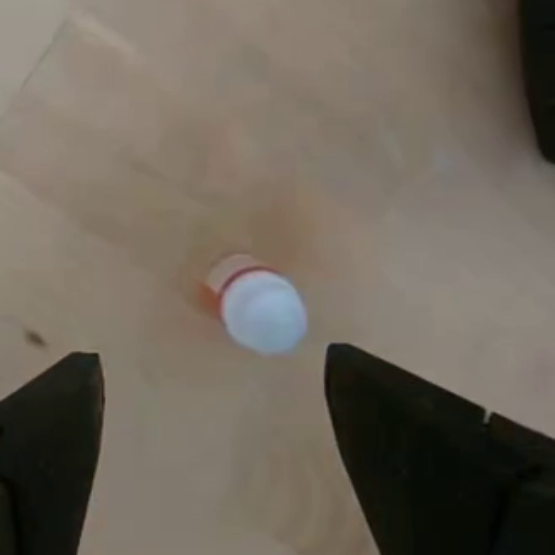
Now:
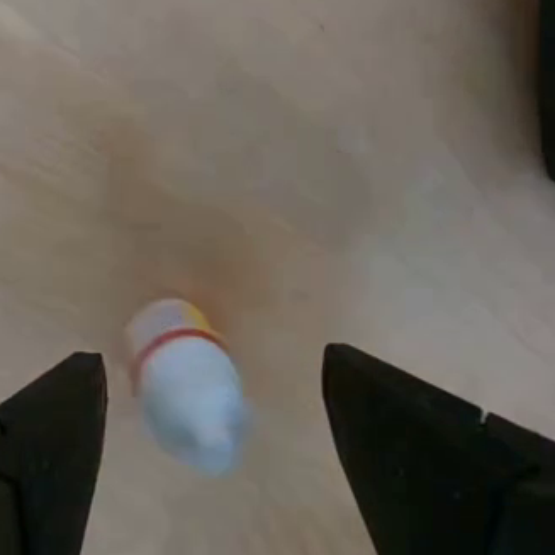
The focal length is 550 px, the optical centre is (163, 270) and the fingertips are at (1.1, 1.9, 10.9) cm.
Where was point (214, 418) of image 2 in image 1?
[279, 335]
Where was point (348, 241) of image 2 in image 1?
[380, 212]
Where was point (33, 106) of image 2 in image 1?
[138, 109]
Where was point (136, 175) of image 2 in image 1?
[214, 160]
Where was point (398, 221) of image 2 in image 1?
[420, 196]
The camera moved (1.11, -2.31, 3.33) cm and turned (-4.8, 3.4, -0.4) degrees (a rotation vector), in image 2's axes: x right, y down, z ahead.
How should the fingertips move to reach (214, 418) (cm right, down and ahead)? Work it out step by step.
Match in image 1: (279, 335)
Lens distortion: small
With the camera's turn undone = (279, 335) rotated by (4.8, -3.4, 0.4) degrees = (244, 289)
Disparity in y = 289 - 418 = -129 px
Pixels from centre = 289 - 270 = 19 px
Depth = (focal length * move down - pixels from centre * move ahead) / disparity = (550 * (-2.31) - 19 * 3.33) / (-129) = (-1270.5 - 63.27) / (-129) = -1333.77 / (-129) = 10.3 cm
Right of the camera = (x - centre x) * depth / focal length = (214 - 163) * 10.3 / 550 = 1.0 cm
Down from the camera = (y - centre y) * depth / focal length = (418 - 270) * 10.3 / 550 = 2.8 cm
Offset = (right, down, depth) - fingertips = (1.0, 2.8, 10.3) - (1.1, 1.9, 10.9) = (-0.1, 0.9, -0.6) cm
Would closing now pinch that exact spot? yes
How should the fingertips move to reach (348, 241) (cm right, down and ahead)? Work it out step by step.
Match in image 1: (380, 212)
Lens distortion: small
With the camera's turn undone = (380, 212) rotated by (4.8, -3.4, 0.4) degrees = (346, 168)
Disparity in y = 168 - 241 = -73 px
Pixels from centre = 168 - 270 = -102 px
Depth = (focal length * move down - pixels from centre * move ahead) / disparity = (550 * (-2.31) - (-102) * 3.33) / (-73) = (-1270.5 - (-339.66)) / (-73) = -930.84 / (-73) = 12.8 cm
Right of the camera = (x - centre x) * depth / focal length = (348 - 163) * 12.8 / 550 = 4.3 cm
Down from the camera = (y - centre y) * depth / focal length = (241 - 270) * 12.8 / 550 = -0.7 cm
Offset = (right, down, depth) - fingertips = (4.3, -0.7, 12.8) - (1.1, 1.9, 10.9) = (3.2, -2.6, 1.9) cm
Would closing now pinch that exact spot? no
